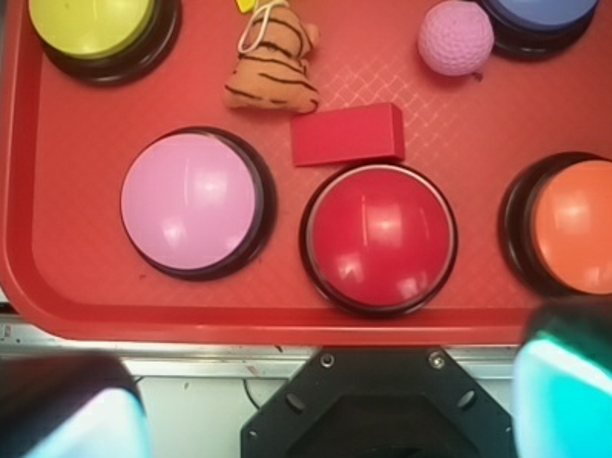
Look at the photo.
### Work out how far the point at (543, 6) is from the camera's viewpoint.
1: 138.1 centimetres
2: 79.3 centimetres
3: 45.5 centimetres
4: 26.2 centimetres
4

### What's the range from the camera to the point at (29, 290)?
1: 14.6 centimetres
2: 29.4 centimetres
2

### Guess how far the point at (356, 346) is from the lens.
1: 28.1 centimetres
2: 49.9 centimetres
1

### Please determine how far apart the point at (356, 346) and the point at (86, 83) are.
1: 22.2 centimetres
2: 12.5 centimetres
1

